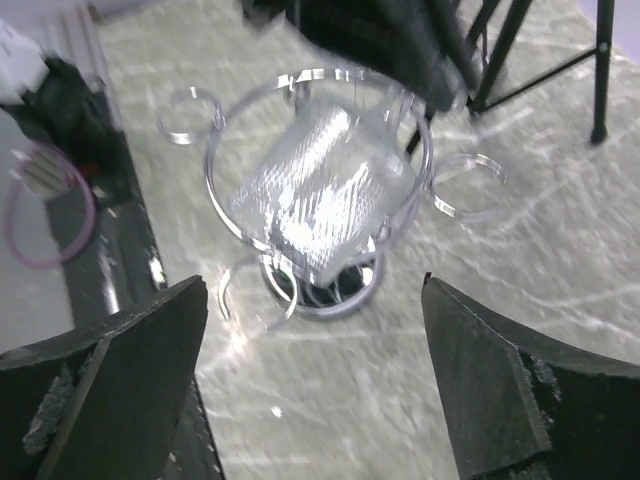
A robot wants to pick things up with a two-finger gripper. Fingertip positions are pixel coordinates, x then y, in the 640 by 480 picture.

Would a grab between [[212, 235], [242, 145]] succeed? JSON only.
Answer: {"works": true}

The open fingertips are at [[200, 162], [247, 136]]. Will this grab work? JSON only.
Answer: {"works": true}

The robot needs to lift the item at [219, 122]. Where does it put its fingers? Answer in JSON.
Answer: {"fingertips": [[203, 174], [237, 170]]}

